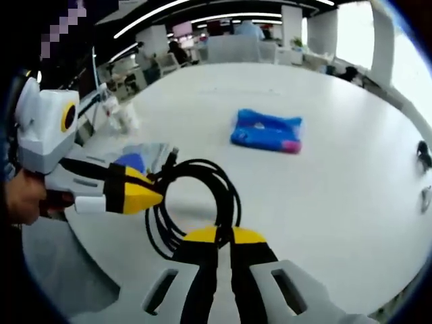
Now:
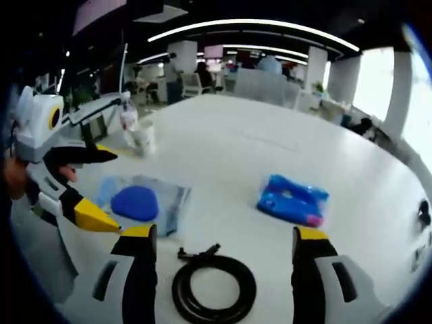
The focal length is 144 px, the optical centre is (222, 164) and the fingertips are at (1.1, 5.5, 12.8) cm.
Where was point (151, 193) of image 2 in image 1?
[137, 156]
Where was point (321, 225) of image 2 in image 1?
[300, 150]
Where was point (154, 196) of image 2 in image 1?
[140, 157]
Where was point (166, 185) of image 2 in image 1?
[150, 146]
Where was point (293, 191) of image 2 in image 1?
[264, 122]
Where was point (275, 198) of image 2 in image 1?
[247, 131]
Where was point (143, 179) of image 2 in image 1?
[130, 148]
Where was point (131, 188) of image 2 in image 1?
[122, 157]
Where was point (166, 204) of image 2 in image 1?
[151, 160]
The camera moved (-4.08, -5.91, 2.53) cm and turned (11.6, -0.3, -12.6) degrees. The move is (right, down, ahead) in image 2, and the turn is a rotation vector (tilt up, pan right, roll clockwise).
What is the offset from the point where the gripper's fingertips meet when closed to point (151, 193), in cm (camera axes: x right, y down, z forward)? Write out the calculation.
Same point in image 1: (137, 156)
Lens distortion: too large to triangulate
Estimated depth ≈ 24.8 cm
Right of the camera ≈ -13.6 cm
Down from the camera ≈ 5.6 cm
From the fingertips = (right, down, depth) - fingertips = (-13.6, 5.6, 24.8) - (1.1, 5.5, 12.8) = (-14.7, 0.1, 12.0) cm
Between the fingers? no
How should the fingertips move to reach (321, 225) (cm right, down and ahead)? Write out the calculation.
Same point in image 1: (300, 150)
Lens distortion: too large to triangulate
Estimated depth ≈ 20.7 cm
Right of the camera ≈ 18.9 cm
Down from the camera ≈ 11.7 cm
From the fingertips = (right, down, depth) - fingertips = (18.9, 11.7, 20.7) - (1.1, 5.5, 12.8) = (17.8, 6.2, 7.9) cm
Between the fingers? no
